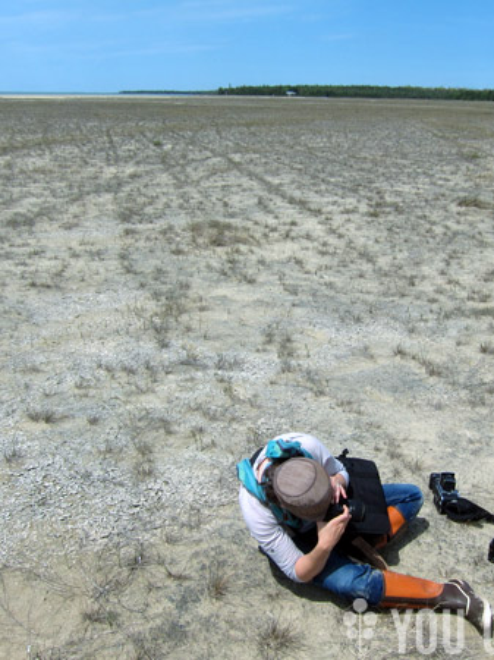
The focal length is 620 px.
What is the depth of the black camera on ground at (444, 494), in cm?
407.8
